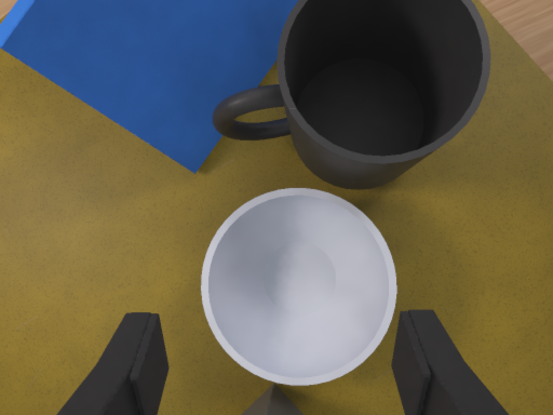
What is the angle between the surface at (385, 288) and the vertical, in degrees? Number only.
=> 16
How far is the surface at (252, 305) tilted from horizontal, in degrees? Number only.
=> 43
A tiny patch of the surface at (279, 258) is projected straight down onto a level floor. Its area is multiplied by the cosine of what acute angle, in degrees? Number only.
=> 0
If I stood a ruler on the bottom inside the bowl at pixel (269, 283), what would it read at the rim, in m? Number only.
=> 0.037
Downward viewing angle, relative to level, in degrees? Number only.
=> 84
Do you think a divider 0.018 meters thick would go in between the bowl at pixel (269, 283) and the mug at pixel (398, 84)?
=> no
